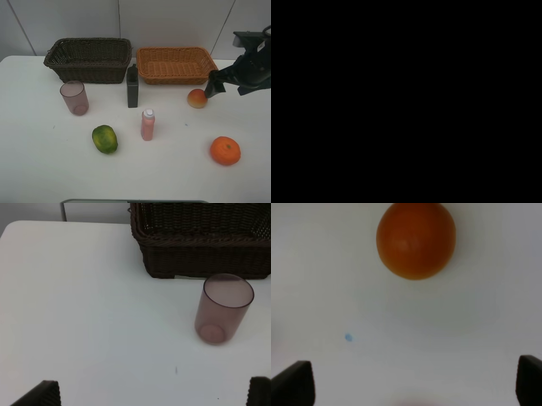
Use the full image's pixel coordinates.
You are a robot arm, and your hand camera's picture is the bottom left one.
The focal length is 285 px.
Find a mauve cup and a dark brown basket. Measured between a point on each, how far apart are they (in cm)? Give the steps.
Mauve cup: at (224, 308), depth ~ 37.6 cm
Dark brown basket: at (205, 240), depth ~ 45.7 cm
Gap across the image ~ 11.1 cm
Depth gap = 45.7 - 37.6 = 8.1 cm
Total distance = sqrt(gap across the image**2 + depth gap**2) = sqrt(11.1**2 + 8.1**2) = 13.7 cm
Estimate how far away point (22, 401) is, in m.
0.100
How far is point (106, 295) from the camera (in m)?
0.503
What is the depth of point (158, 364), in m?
0.418
